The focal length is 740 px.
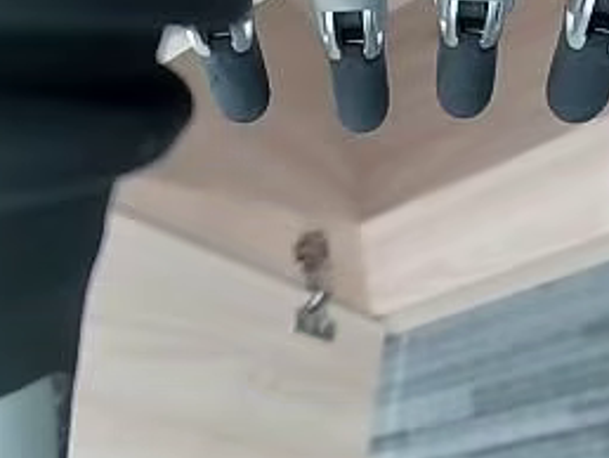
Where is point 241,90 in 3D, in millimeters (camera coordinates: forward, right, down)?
(163, -14, -29)

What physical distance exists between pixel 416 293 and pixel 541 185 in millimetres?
155

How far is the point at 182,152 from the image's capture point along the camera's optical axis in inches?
21.58

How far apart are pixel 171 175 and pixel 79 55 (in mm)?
488

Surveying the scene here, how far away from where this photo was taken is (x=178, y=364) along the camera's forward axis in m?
0.53

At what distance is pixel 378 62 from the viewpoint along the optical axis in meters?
0.17

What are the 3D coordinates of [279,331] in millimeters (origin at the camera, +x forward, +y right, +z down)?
(622, -21, 88)

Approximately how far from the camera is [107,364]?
48.1 cm

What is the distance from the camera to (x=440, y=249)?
0.72 metres

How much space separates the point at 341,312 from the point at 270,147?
16.9cm

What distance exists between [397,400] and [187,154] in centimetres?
36.6

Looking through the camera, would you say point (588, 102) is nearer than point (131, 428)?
Yes

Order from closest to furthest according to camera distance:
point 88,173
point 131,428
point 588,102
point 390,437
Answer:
point 88,173
point 588,102
point 131,428
point 390,437

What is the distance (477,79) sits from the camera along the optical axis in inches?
7.08

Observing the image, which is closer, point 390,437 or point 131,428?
point 131,428

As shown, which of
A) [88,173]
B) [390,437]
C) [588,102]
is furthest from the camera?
[390,437]

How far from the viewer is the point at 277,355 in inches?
24.31

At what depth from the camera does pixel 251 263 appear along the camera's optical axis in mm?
599

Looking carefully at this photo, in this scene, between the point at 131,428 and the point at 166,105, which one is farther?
the point at 131,428

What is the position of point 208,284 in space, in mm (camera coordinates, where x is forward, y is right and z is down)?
(558, -72, 43)

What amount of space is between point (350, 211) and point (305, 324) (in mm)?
140

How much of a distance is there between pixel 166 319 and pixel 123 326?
36 millimetres

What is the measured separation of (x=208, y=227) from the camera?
0.56 metres
